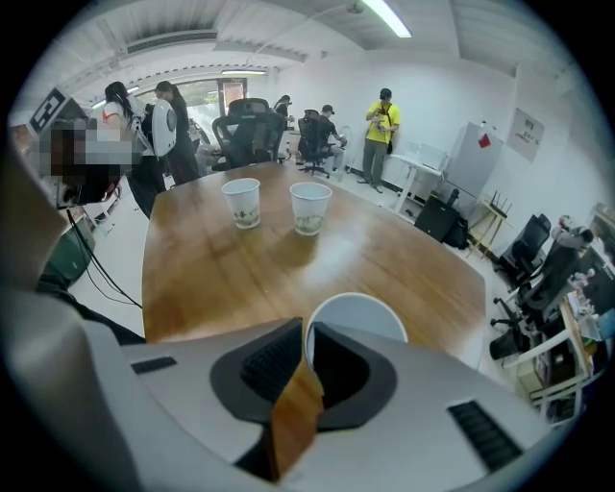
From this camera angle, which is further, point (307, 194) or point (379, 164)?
point (379, 164)

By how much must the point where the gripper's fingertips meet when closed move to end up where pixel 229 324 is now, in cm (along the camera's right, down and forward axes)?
(-9.4, 5.3, 5.7)

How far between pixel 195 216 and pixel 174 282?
0.21 m

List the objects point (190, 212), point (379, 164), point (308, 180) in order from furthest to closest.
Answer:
1. point (379, 164)
2. point (308, 180)
3. point (190, 212)

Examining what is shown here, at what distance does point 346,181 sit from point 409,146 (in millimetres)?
1269

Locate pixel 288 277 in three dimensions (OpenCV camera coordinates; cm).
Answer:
(-2.7, 5.3, 22.5)

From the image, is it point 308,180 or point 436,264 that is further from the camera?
point 308,180

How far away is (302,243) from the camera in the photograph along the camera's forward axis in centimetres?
28.2

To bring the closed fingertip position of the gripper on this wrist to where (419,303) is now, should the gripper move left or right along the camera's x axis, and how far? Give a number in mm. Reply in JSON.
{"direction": "right", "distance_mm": 197}

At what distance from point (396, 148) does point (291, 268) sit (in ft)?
10.04

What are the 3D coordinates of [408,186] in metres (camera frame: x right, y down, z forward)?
(1.259, -0.695, 1.492)

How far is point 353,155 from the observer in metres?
2.81

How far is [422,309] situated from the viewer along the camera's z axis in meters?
0.19

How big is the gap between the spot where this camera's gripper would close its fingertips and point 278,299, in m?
0.10

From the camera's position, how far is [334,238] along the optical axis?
0.30 m

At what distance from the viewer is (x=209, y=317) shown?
166 mm

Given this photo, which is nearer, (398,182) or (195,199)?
(195,199)

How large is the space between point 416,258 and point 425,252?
4.8 centimetres

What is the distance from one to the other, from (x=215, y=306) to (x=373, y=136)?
2913mm

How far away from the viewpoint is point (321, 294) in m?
0.21

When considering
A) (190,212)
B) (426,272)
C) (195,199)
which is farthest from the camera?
(195,199)

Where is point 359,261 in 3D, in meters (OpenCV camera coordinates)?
(0.099, 0.033, 0.257)

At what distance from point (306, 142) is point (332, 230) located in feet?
7.94

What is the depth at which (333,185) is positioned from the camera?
20.31 inches

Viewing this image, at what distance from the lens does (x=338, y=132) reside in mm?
2736

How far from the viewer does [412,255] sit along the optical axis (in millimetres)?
278

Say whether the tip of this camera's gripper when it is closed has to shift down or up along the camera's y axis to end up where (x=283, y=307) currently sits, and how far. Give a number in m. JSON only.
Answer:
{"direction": "down", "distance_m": 0.034}
